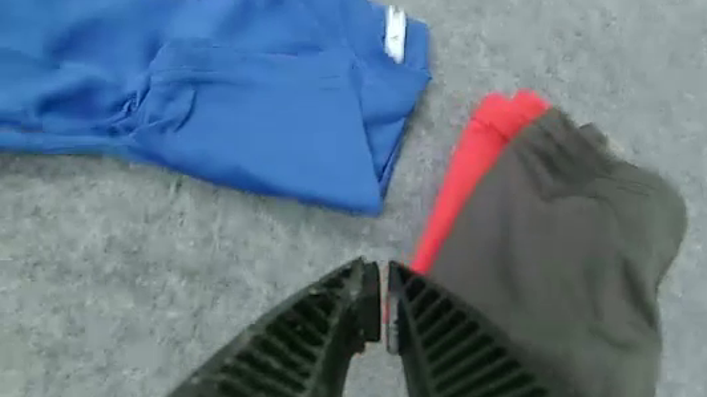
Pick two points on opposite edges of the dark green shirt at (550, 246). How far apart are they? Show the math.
Actual span ≈ 14.6 cm
Edges: (472, 190), (659, 326)
Apparent span = sqrt((659 - 472)^2 + (326 - 190)^2) = 231 px
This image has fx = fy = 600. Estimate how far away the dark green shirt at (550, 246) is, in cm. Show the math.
Distance = focal length * actual span / apparent span = 600 * 14.6 / 231 = 37.9 cm
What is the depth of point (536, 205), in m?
0.378
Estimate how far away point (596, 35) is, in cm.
48.9
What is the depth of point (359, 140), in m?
0.356
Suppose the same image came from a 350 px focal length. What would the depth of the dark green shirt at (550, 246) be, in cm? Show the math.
Distance = focal length * actual span / apparent span = 350 * 14.6 / 231 = 22.1 cm
